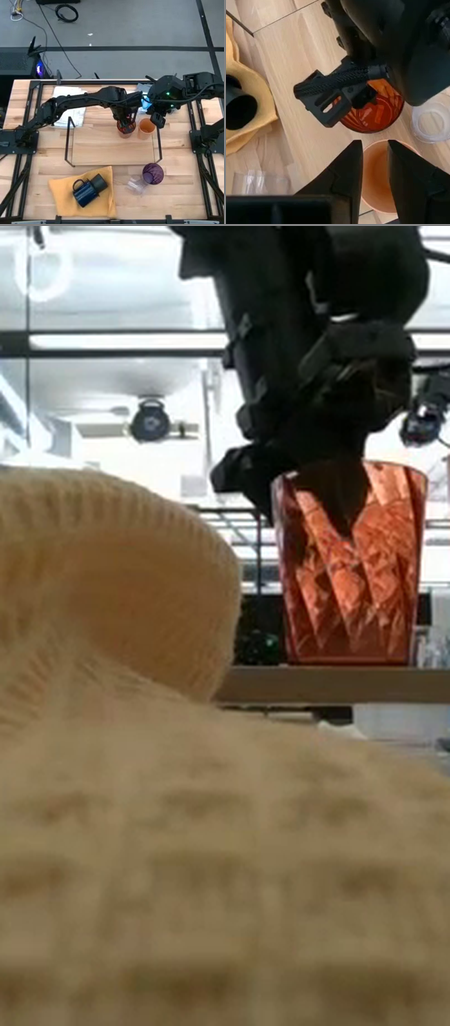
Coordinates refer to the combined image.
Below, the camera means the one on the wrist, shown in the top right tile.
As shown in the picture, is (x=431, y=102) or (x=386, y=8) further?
(x=431, y=102)

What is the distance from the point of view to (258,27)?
52.7 centimetres

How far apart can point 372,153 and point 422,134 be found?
181 millimetres

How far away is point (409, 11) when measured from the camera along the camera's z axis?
3.36 inches

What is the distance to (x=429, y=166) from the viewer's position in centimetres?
7.4

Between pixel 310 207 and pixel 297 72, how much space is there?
0.409 meters

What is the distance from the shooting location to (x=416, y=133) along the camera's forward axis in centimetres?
38.5

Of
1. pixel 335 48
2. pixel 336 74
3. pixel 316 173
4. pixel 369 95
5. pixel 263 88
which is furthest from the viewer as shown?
pixel 263 88

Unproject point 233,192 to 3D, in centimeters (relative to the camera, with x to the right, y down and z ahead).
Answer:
(-18.0, 14.1, 40.0)

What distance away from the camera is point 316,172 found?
381 mm

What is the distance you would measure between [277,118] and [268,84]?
0.076m

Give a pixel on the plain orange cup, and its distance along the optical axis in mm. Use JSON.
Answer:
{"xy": [378, 174], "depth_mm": 238}

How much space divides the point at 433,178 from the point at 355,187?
0.025m

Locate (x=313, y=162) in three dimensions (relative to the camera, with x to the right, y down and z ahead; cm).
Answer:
(-4.0, 8.6, 38.5)

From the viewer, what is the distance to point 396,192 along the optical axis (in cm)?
9.2

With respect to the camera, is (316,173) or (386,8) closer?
(386,8)

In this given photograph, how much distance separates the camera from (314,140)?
39.3 cm

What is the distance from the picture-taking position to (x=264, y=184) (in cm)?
44.6
